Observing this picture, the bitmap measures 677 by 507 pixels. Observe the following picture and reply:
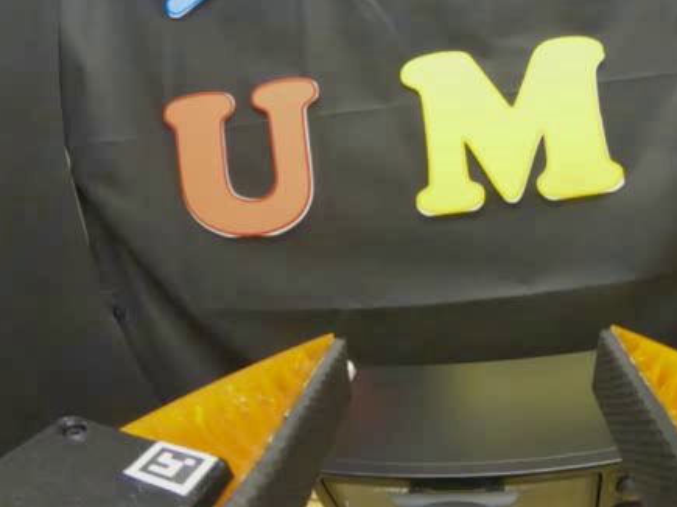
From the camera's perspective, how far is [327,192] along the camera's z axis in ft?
2.814

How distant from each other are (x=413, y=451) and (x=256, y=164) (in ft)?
2.036

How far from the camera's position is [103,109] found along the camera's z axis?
0.921 m

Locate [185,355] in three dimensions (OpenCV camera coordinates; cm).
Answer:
(-33.2, 25.9, 101.4)

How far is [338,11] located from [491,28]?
274 millimetres

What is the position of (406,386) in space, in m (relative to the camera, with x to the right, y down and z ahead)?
(0.073, 0.190, 0.597)

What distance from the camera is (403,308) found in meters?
0.867

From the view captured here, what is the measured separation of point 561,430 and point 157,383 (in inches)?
34.66

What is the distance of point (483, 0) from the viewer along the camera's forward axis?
718 mm

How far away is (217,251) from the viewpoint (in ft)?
3.066

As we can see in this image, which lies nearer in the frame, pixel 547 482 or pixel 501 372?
pixel 547 482

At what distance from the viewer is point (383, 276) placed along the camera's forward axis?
86.4cm

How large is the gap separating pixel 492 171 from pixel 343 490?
0.603m

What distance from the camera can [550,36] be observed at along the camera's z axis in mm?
706

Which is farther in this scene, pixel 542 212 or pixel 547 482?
pixel 542 212

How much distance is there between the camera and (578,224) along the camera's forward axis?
763mm
